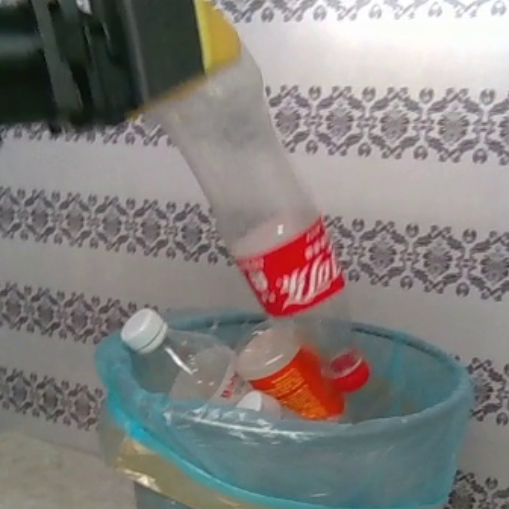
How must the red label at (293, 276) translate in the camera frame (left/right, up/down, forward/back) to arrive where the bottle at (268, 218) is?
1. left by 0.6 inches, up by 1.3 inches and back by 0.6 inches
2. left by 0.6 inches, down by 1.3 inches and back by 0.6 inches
1
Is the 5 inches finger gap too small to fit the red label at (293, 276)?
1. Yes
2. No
2
